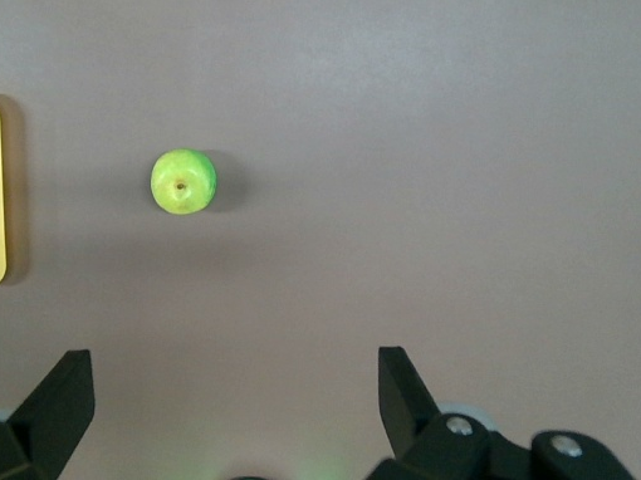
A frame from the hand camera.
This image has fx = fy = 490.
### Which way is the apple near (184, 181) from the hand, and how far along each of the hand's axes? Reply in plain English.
My fingers reach the apple near (184, 181) once I move 0.085 metres left, 0.010 metres up and 0.422 metres forward.

